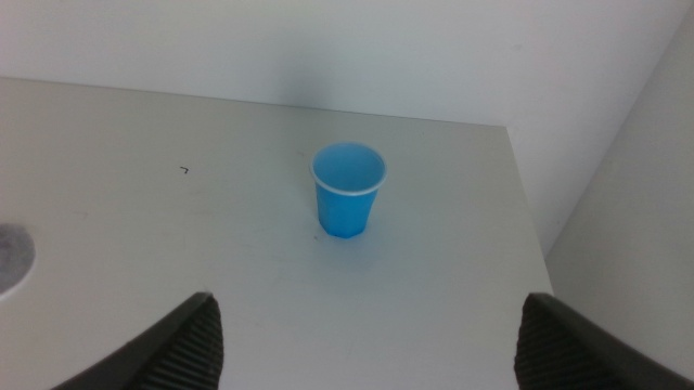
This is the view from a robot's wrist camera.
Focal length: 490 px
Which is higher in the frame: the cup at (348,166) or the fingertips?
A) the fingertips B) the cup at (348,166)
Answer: B
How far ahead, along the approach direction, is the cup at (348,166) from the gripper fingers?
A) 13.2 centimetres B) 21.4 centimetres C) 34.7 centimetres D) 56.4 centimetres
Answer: C
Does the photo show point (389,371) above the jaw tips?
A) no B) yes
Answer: A
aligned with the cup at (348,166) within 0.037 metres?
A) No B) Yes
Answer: A
